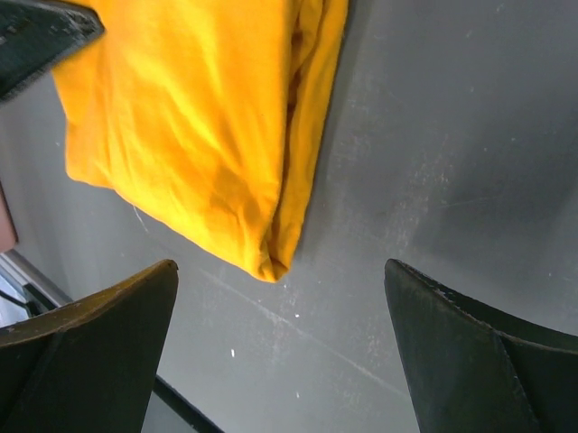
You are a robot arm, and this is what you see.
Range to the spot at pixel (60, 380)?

Roughly 7.1 centimeters.

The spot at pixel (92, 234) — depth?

The camera is 35.4 centimeters from the spot at pixel (92, 234).

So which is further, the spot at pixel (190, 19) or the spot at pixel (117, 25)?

My answer is the spot at pixel (117, 25).

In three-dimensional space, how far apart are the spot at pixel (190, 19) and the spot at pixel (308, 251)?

~12.6 centimeters

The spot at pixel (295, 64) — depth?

It's 14.5 centimeters away.

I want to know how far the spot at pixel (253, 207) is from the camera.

Depth: 17.1 centimeters.

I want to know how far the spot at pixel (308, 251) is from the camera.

Its depth is about 19.9 centimeters.

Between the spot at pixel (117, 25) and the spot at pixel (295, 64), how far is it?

Estimated: 10.3 centimeters.

